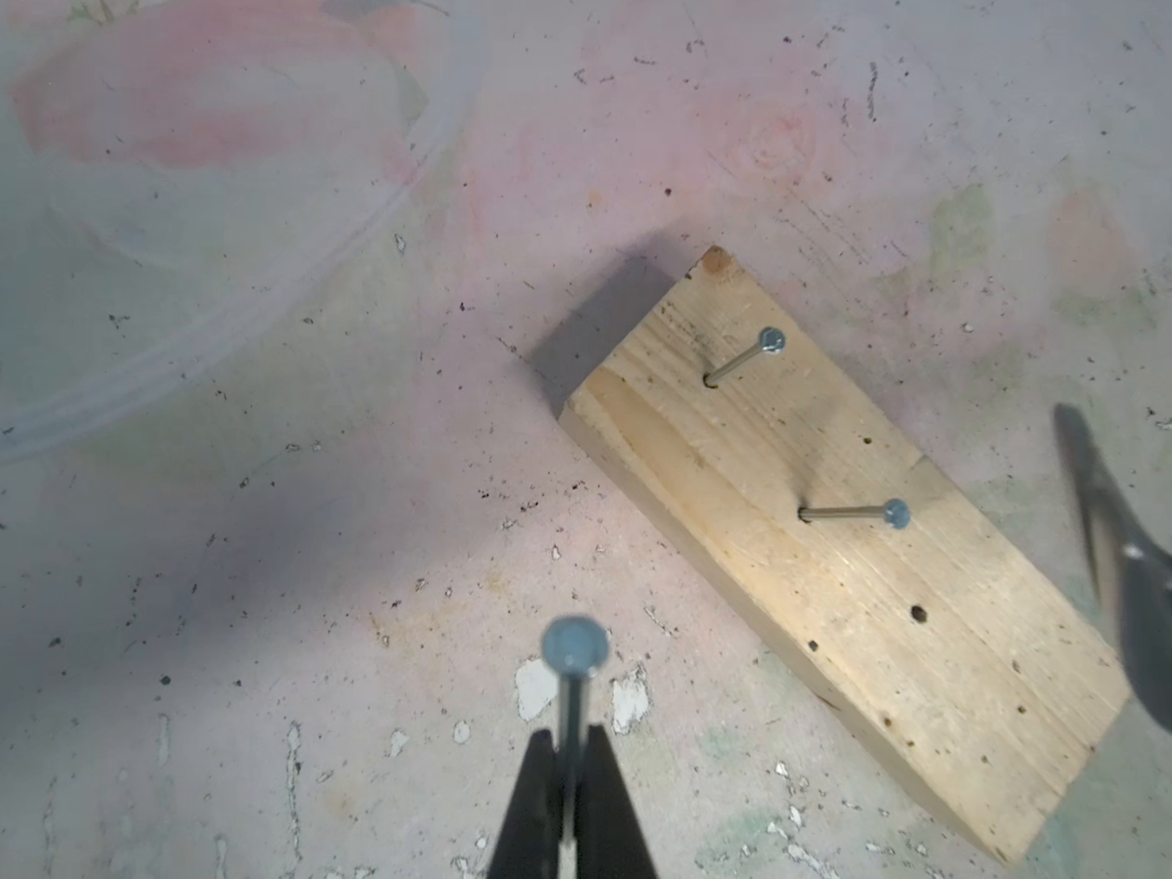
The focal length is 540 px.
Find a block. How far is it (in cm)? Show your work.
Location: (865, 582)
Edge pixels: (632, 329), (1071, 782)
Size in pixels = sqrt((1071 - 632)^2 + (782 - 329)^2) = 631 px
Actual size ≈ 20.0 cm
Distance = focal length * actual size / size in pixels = 540 * 20.0 / 631 = 17.1 cm
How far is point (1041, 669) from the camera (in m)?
0.18
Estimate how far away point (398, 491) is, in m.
0.21
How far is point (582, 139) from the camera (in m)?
0.24
